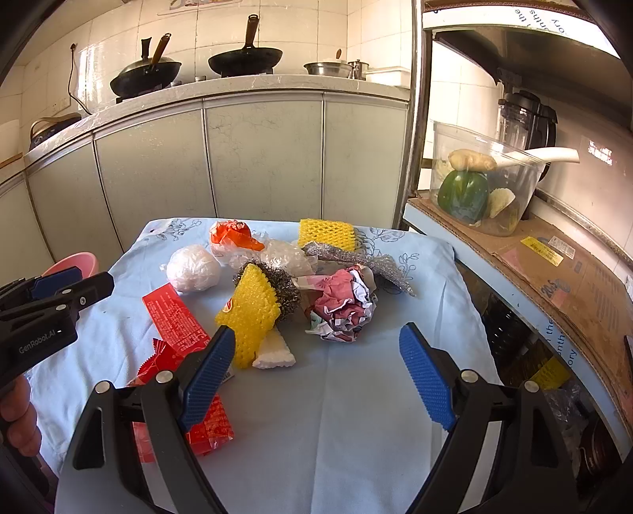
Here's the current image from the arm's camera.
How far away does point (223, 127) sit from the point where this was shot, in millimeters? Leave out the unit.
632

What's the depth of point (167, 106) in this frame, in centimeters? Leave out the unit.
51.8

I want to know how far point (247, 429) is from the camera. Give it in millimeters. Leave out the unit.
149

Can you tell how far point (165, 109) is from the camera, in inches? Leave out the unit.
20.5

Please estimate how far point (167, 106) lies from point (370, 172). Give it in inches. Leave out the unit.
31.0

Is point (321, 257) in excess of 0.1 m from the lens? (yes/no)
Yes.

